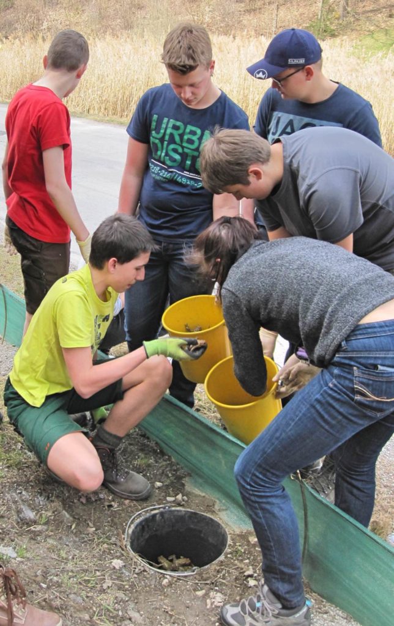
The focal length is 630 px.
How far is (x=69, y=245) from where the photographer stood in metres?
3.43

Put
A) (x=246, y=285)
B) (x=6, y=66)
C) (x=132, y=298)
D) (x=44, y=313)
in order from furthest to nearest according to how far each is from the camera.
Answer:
(x=6, y=66), (x=132, y=298), (x=44, y=313), (x=246, y=285)

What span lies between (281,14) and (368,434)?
24363 mm

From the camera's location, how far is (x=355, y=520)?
2.14 meters

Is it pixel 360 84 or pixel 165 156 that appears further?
pixel 360 84

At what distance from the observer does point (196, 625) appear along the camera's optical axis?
2188mm

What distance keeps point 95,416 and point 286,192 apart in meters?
1.62

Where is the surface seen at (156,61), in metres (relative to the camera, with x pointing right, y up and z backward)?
(-0.86, 5.33, -13.27)

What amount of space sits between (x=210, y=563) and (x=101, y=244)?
143cm

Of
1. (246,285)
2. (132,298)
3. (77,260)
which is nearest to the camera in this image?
(246,285)

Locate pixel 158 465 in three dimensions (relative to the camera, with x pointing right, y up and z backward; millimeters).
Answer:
(-188, -740, -3037)

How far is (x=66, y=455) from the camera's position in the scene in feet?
8.15

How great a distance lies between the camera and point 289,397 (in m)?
3.07

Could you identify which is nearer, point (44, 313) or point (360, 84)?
point (44, 313)

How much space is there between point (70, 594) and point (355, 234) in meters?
1.64

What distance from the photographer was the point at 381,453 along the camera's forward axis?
3215 mm

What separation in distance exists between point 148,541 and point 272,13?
2470 cm

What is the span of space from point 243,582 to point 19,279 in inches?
141

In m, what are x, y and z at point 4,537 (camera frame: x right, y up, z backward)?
(-0.76, -0.88, -2.47)

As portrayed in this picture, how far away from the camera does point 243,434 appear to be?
254cm

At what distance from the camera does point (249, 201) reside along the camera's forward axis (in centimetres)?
315

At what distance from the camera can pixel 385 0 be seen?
22.2m

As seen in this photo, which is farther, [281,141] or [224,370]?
[224,370]
